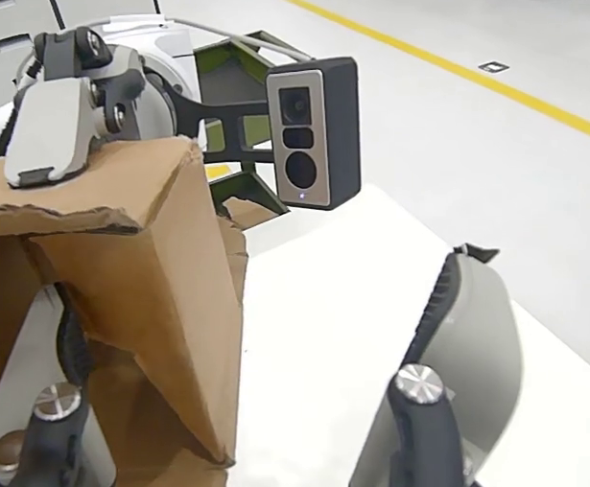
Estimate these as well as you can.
measured depth of the spot at pixel (106, 74) ... 17.8 cm
the spot at pixel (541, 31)–the spot at pixel (487, 184) distance ... 173.5 cm
depth of the spot at pixel (584, 353) ... 129.0 cm
closer to camera (the spot at pixel (295, 326) vs the spot at pixel (553, 386)) ... the spot at pixel (553, 386)
depth reading for the spot at pixel (246, 185) ... 115.3 cm
the spot at pixel (541, 31) minus the spot at pixel (487, 184) depth ... 111.9 cm
